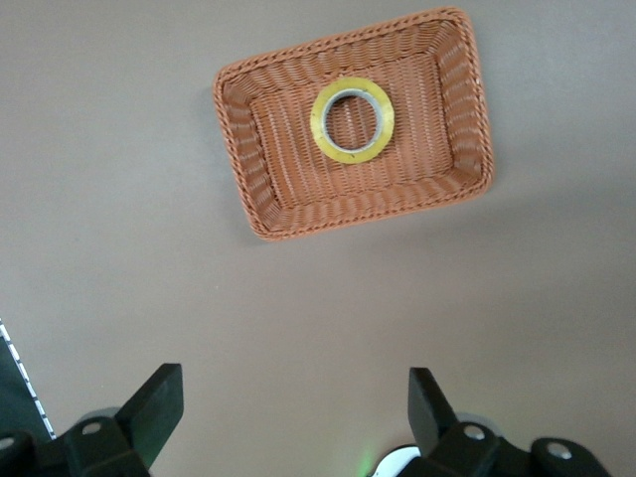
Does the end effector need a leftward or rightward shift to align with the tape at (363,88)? right
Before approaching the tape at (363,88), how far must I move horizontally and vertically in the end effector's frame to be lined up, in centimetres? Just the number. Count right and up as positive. 6.5, 23.3
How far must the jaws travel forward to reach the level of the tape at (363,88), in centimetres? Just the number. 36.1
